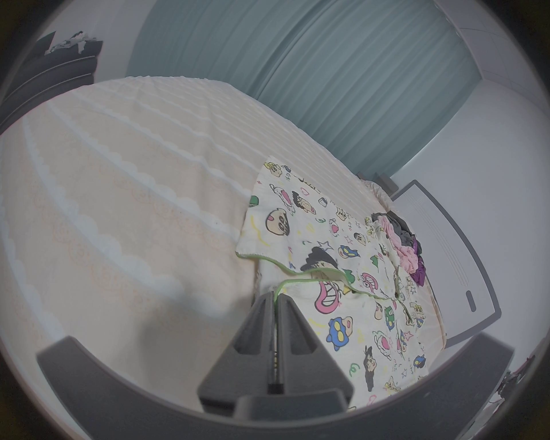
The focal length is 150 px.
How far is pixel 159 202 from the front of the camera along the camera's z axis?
0.122 m

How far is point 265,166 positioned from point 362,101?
1437 millimetres

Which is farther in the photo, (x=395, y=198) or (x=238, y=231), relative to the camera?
(x=395, y=198)

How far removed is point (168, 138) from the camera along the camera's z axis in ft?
0.586

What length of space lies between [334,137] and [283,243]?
1.480 meters

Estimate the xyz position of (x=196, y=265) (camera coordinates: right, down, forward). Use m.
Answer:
(-0.065, 0.038, 0.112)

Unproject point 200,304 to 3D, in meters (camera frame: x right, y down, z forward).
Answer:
(-0.055, 0.063, 0.095)

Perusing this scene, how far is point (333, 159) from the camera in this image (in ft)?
3.249

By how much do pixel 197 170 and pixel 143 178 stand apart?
6.9 centimetres

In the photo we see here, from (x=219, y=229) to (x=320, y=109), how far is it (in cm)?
145.5

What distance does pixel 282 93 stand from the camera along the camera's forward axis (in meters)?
1.038

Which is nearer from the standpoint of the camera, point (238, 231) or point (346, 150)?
point (238, 231)

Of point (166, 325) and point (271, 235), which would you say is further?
point (271, 235)

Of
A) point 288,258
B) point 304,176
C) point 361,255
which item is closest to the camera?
point 288,258

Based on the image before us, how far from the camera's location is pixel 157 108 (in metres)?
0.209

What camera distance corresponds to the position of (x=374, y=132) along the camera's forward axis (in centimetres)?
115.9

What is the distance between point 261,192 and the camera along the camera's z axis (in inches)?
8.71

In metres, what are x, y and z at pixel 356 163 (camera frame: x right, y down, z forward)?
(0.888, -0.609, 1.411)

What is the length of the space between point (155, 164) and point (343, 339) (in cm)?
30.8

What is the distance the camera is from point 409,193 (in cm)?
121.0

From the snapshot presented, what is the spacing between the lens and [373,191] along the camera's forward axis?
1190 mm

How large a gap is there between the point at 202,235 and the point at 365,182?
1.572 meters

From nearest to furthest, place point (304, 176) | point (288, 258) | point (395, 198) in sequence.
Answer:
point (288, 258) < point (304, 176) < point (395, 198)
